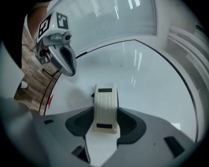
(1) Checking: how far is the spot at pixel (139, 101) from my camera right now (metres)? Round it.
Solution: roughly 0.11 m
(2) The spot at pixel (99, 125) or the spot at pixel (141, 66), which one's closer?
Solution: the spot at pixel (99, 125)
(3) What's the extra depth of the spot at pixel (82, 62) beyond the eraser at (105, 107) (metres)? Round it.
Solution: roughly 0.30 m
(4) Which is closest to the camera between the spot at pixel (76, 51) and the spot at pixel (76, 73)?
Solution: the spot at pixel (76, 73)
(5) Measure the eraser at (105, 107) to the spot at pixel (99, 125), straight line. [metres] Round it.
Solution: roughly 0.04 m
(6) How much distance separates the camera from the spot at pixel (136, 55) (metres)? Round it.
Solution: roughly 0.22 m
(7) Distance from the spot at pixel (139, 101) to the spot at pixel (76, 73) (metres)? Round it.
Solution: roughly 0.36 m
